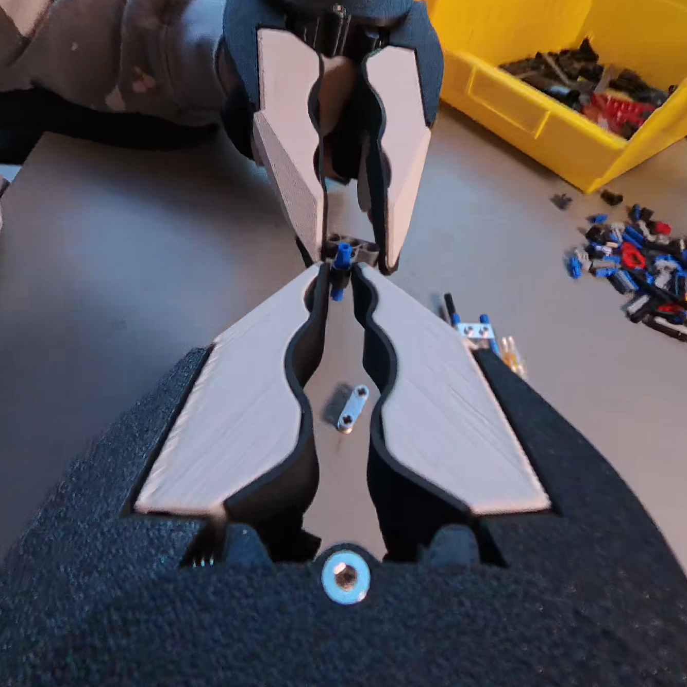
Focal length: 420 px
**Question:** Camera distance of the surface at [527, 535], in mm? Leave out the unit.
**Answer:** 63

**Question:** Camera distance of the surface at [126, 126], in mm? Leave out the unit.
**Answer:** 285

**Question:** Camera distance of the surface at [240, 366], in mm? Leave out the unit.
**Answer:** 92

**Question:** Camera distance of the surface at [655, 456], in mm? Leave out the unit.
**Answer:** 210

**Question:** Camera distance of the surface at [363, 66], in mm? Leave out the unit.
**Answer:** 166

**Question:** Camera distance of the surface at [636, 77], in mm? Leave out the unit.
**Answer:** 449

